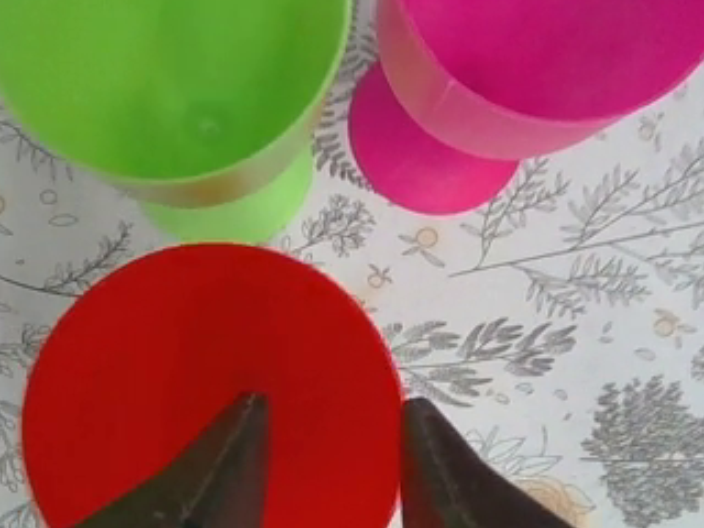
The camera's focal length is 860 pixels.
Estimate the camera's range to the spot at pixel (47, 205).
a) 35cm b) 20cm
a) 35cm
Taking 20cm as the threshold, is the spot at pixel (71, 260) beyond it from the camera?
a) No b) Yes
b) Yes
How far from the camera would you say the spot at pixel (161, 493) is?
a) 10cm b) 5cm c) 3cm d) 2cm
a) 10cm
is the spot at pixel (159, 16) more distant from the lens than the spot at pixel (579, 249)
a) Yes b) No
b) No
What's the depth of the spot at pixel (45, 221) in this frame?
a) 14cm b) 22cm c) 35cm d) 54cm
c) 35cm
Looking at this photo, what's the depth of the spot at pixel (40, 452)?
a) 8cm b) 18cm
b) 18cm
